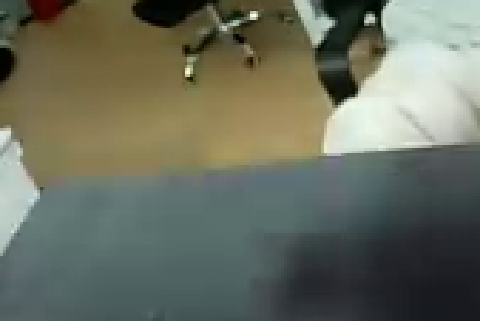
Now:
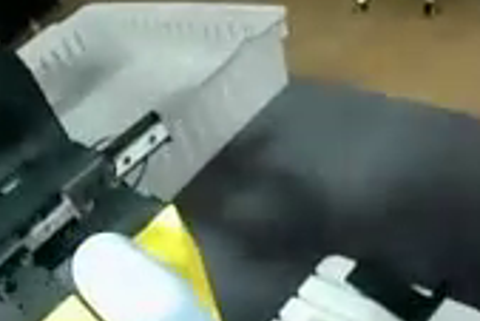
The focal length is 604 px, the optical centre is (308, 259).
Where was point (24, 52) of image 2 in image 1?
out of view
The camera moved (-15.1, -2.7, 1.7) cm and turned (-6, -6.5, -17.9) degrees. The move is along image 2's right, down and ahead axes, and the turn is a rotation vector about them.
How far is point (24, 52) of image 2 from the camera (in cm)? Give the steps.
In image 1: out of view, so can't triangulate
Depth ~ 64.2 cm
